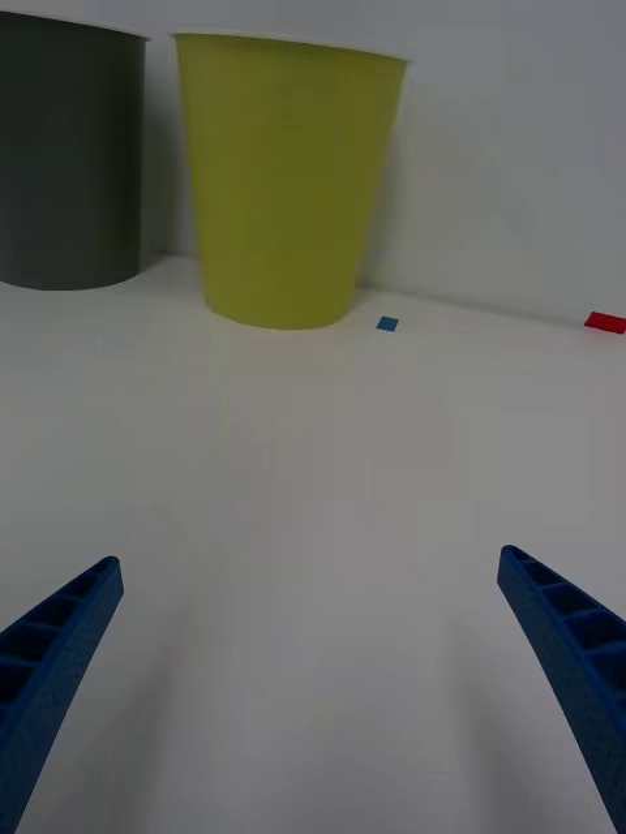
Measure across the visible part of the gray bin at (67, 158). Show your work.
Actual size ≈ 22.7 cm
Edges: (73, 24), (73, 289)
Apparent size = 289 - 24 = 265 px
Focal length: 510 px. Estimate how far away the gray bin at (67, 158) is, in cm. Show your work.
Distance = focal length × actual size / apparent size = 510 × 22.7 / 265 = 43.7 cm
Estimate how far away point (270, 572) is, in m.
0.248
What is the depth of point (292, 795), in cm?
17.0
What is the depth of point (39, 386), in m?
0.367
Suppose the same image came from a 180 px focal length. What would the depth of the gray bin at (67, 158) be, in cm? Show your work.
Distance = focal length × actual size / apparent size = 180 × 22.7 / 265 = 15.4 cm
